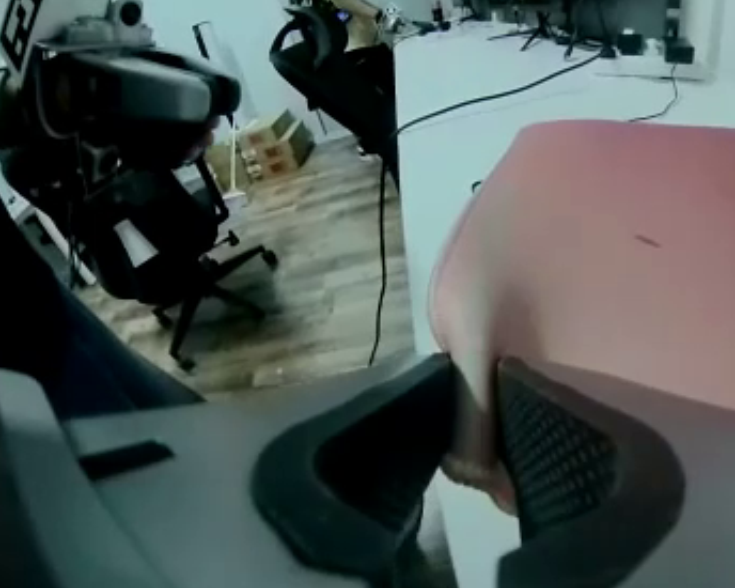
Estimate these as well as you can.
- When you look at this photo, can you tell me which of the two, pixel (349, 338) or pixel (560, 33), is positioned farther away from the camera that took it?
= pixel (349, 338)
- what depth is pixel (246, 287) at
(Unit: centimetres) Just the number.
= 164
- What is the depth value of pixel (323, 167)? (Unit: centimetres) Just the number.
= 226
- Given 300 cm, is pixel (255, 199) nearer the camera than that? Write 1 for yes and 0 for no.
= 1
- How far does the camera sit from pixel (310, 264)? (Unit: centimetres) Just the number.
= 158
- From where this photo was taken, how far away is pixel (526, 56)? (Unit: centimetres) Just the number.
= 58
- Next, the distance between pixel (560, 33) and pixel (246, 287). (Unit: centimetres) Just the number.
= 170
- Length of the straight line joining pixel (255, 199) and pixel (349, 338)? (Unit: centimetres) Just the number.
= 150
